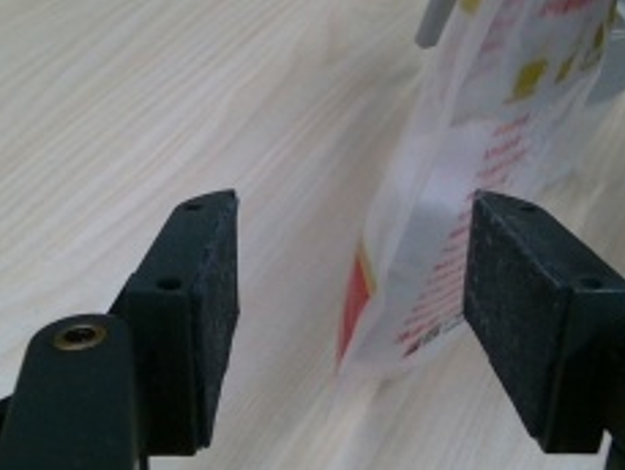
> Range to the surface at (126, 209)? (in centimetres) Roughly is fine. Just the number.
28
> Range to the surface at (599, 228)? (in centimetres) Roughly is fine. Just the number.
31
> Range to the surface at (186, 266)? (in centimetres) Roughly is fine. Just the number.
9
